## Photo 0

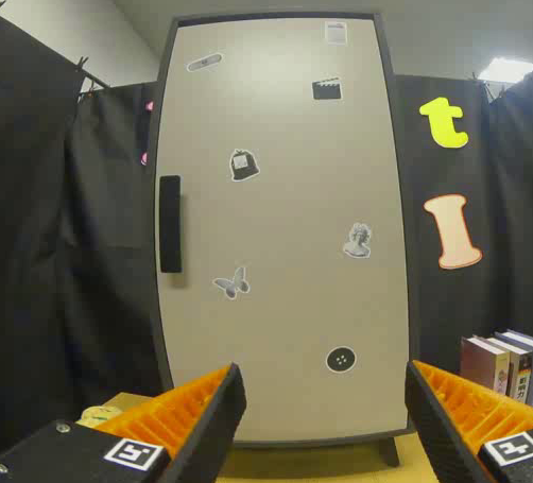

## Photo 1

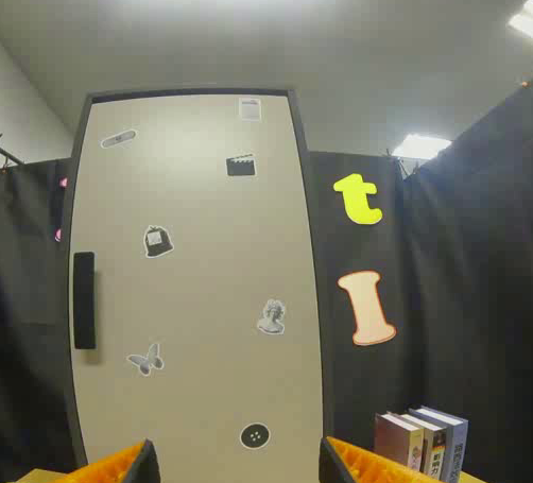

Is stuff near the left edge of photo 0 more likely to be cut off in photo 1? Yes
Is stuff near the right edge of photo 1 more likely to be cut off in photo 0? Yes
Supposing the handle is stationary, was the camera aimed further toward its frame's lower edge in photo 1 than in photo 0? No
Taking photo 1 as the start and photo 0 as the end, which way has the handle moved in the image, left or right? Right
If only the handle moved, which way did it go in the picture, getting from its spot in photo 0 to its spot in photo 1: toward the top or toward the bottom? Toward the bottom
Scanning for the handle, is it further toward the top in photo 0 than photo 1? Yes
